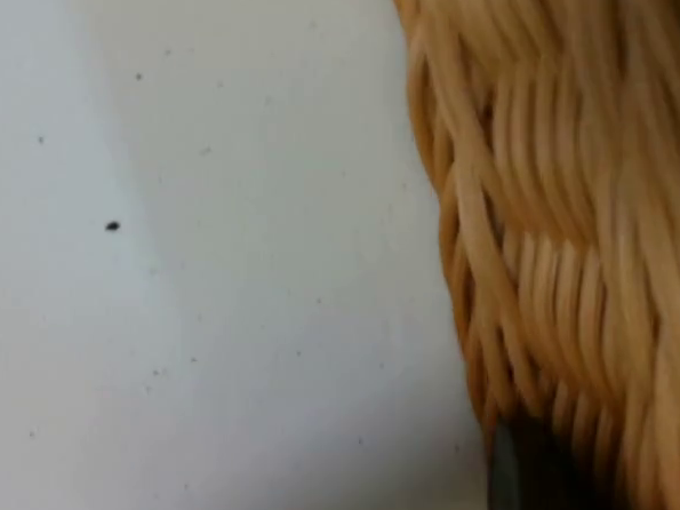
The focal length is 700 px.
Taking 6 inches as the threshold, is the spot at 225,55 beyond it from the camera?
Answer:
no
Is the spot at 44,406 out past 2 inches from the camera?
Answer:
yes
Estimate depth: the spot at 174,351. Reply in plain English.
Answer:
Looks like 4.5 inches.
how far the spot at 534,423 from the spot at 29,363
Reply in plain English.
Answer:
~3.0 inches
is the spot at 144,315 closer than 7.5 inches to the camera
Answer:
yes
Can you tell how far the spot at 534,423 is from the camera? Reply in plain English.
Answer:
Roughly 4.3 inches from the viewpoint.
